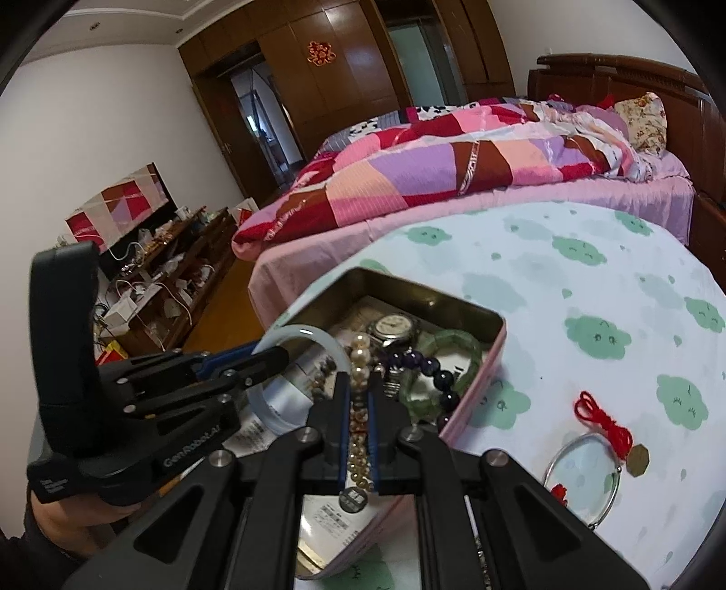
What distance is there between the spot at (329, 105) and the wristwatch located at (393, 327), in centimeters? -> 318.8
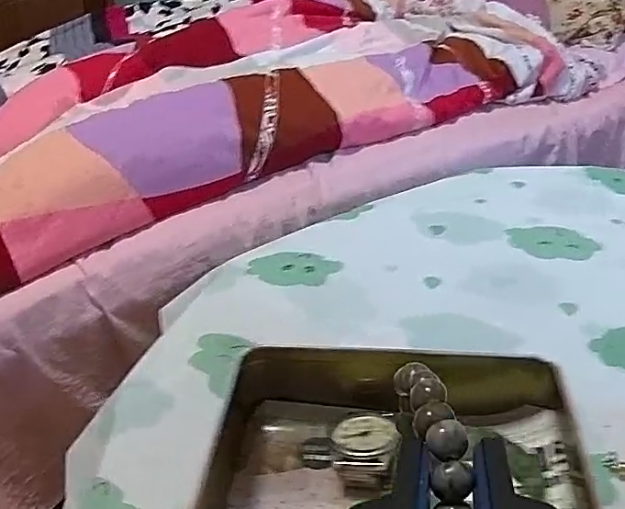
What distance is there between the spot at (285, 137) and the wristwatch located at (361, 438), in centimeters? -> 69.4
